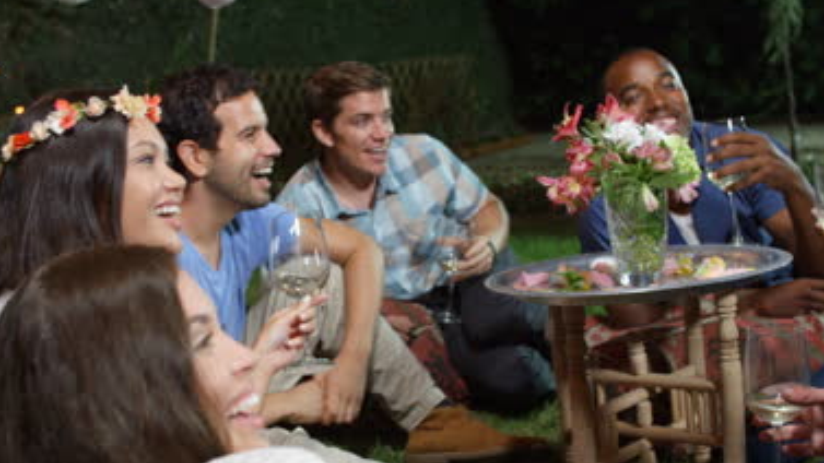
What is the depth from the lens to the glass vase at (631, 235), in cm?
348.6
